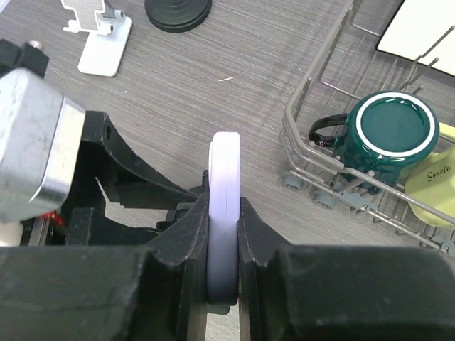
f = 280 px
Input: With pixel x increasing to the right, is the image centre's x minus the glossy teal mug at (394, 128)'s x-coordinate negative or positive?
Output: negative
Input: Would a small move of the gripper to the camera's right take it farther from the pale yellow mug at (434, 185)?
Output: no
